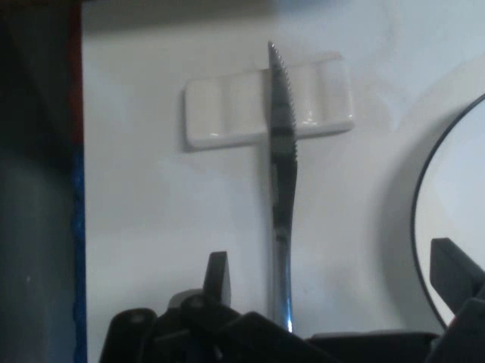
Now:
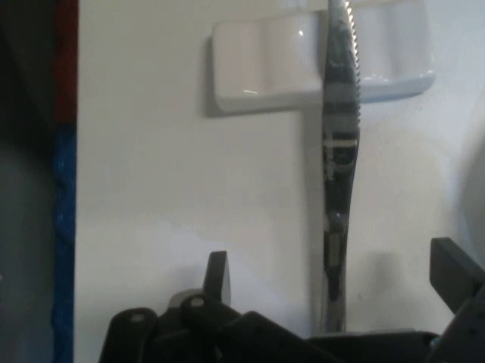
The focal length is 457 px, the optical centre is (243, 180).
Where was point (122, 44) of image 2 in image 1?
[116, 95]
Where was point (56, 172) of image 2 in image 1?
[73, 186]
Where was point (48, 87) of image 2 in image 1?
[66, 111]
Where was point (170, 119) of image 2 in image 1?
[154, 154]
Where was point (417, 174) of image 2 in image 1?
[347, 195]
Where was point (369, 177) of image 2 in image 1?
[309, 197]
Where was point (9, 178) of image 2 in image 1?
[33, 191]
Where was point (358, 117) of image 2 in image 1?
[296, 152]
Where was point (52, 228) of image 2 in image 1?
[71, 235]
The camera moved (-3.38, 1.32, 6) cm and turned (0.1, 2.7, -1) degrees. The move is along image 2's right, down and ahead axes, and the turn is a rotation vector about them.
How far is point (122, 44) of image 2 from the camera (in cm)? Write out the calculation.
In image 1: (116, 95)
Lens distortion: small
Without the rotation = (116, 95) rotated by (-0.1, -2.7, 1) degrees = (94, 92)
Disparity in y = 92 − 44 = 48 px
Pixels from centre = 92 − 180 = -88 px
Depth = (focal length × move down − pixels from centre × move ahead) ÷ disparity = (457 × 1.32 − (-88) × 6) ÷ 48 = (603.24 − (-528)) ÷ 48 = 1131.24 ÷ 48 = 23.6 cm
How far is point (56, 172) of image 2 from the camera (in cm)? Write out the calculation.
In image 1: (73, 186)
Lens distortion: small
Without the rotation = (73, 186) rotated by (-0.1, -2.7, 1) degrees = (48, 184)
Disparity in y = 184 − 172 = 12 px
Pixels from centre = 184 − 180 = 4 px
Depth = (focal length × move down − pixels from centre × move ahead) ÷ disparity = (457 × 1.32 − 4 × 6) ÷ 12 = (603.24 − 24) ÷ 12 = 579.24 ÷ 12 = 48.3 cm
